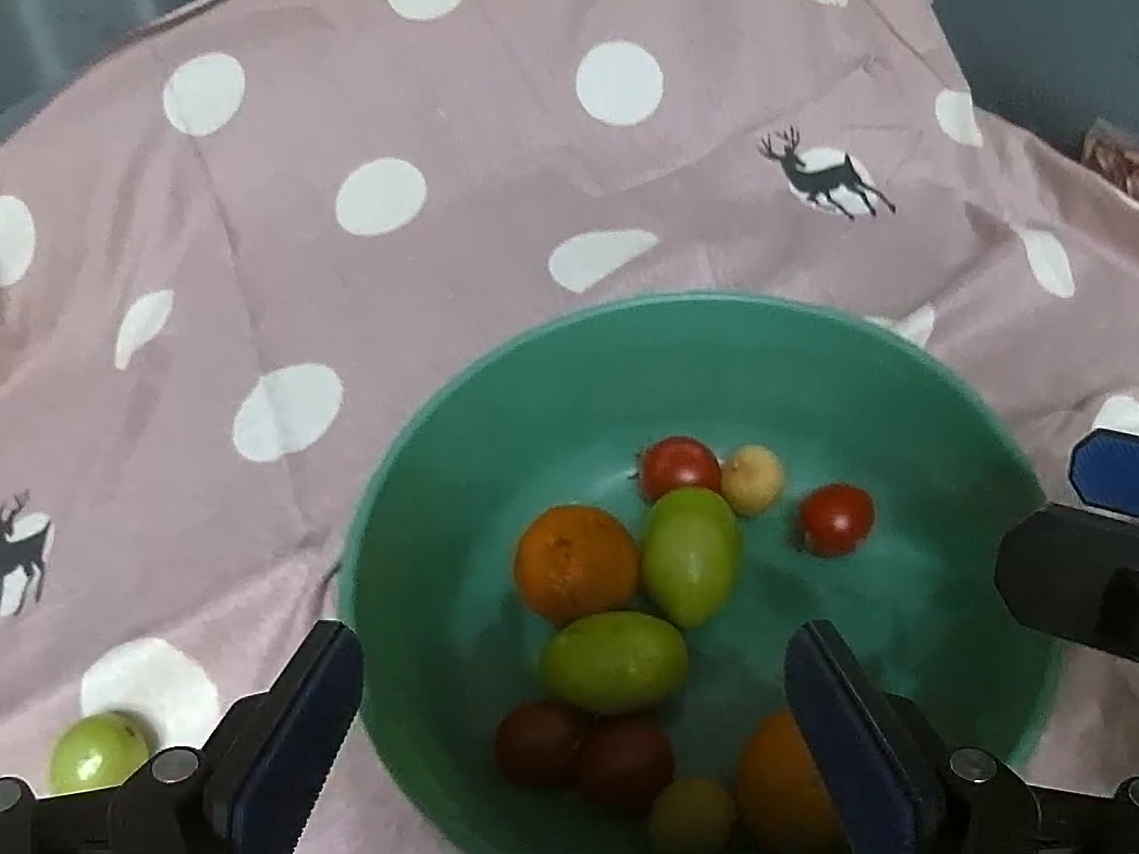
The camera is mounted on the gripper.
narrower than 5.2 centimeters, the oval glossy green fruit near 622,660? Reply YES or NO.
YES
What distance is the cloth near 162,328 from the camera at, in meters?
roughly 0.395 meters
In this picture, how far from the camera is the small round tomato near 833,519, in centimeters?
roughly 23.5 centimeters
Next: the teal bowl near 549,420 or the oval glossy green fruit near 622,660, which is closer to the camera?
the oval glossy green fruit
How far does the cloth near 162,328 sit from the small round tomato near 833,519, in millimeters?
roughly 429 millimeters
